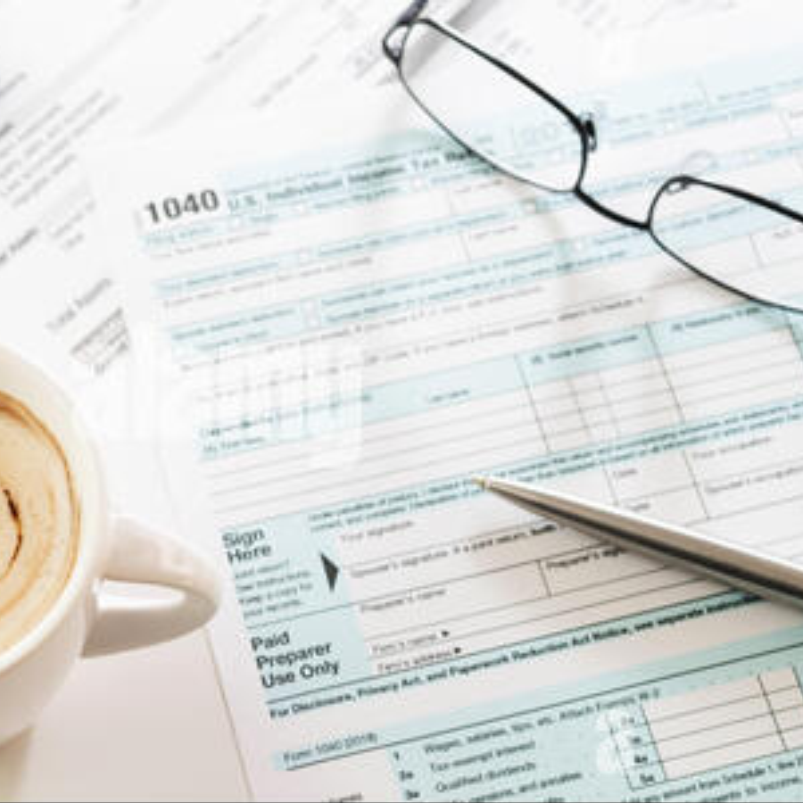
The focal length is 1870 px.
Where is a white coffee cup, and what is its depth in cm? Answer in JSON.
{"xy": [33, 657], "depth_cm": 35.4}
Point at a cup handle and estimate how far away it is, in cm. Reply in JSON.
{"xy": [151, 571], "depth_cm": 37.7}
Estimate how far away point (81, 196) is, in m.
0.472
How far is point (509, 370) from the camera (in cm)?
45.2
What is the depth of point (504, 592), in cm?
42.9
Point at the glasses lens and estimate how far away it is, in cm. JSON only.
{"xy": [491, 111], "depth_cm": 48.3}
